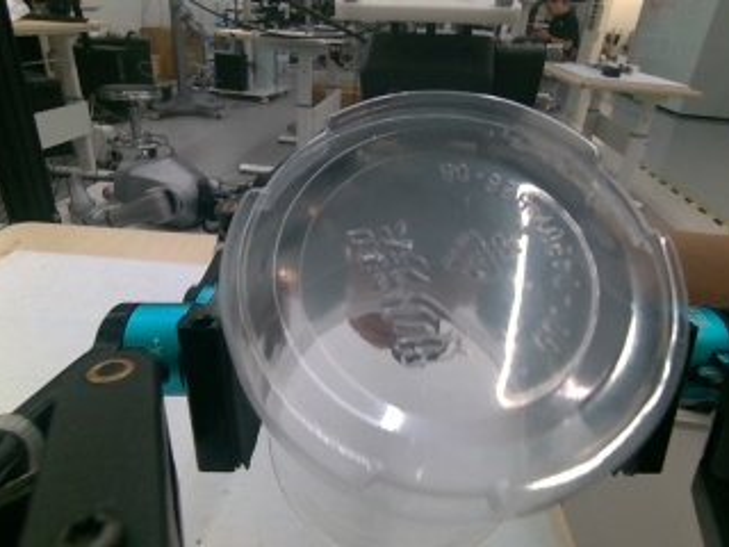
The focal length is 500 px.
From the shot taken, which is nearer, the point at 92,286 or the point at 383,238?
the point at 383,238

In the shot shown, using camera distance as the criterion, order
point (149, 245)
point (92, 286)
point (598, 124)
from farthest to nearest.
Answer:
point (598, 124) → point (149, 245) → point (92, 286)

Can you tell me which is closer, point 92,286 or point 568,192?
point 568,192

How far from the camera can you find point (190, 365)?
0.264 ft

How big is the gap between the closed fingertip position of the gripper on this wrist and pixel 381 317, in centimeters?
3.6

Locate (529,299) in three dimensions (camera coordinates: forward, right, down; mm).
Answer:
(78, 26, 4)

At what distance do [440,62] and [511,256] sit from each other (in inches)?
3.84

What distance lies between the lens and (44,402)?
0.069 m

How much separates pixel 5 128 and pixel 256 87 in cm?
410.7

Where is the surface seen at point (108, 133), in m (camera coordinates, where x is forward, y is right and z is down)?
(2.845, -1.473, -0.807)

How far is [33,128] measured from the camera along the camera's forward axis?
118.7cm

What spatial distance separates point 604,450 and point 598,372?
11mm

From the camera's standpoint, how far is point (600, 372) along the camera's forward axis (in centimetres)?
7.4

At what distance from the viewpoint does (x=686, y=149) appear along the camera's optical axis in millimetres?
4263

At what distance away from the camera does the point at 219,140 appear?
11.272ft

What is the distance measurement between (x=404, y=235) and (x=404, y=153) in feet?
0.051

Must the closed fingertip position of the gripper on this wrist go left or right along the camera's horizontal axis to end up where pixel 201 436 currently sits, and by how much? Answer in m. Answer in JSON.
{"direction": "left", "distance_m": 0.038}

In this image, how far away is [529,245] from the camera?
0.081m

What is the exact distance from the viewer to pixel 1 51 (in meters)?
1.090

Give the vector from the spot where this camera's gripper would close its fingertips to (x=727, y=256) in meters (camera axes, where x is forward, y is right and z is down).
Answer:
(0.163, 0.195, -0.017)

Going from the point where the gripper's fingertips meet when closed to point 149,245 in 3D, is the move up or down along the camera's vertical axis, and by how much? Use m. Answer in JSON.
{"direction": "up", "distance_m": 0.042}

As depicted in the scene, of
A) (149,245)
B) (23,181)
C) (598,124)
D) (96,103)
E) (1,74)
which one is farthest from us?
(598,124)

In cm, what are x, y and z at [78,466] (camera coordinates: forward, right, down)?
(5.4, -3.1, 2.1)

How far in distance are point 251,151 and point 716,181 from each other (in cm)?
318.2

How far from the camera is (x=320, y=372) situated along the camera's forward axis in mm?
74

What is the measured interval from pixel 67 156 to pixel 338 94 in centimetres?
167.4

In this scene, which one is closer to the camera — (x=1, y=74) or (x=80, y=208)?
(x=1, y=74)
